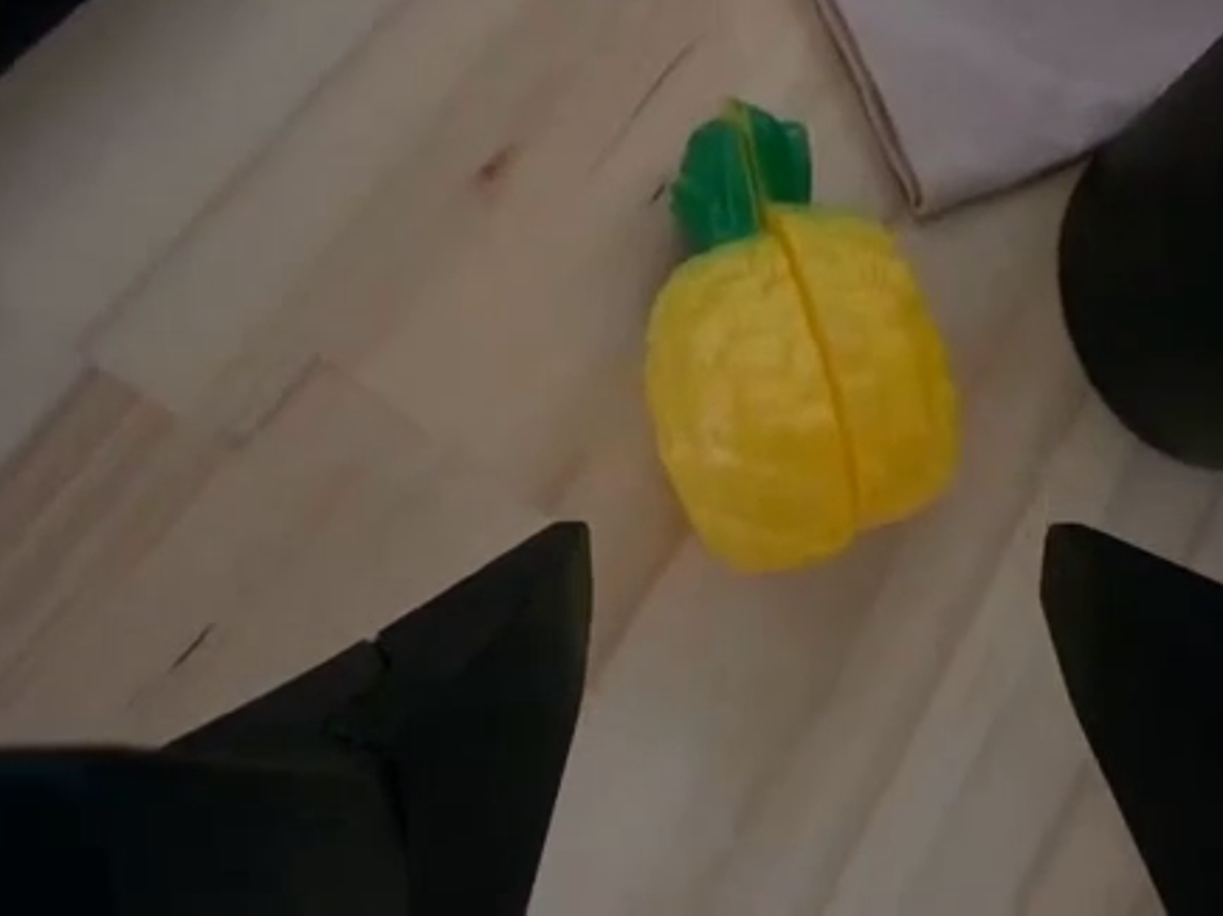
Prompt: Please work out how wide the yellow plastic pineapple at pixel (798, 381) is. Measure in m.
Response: 0.043m

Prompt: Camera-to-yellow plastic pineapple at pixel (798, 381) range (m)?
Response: 0.127m

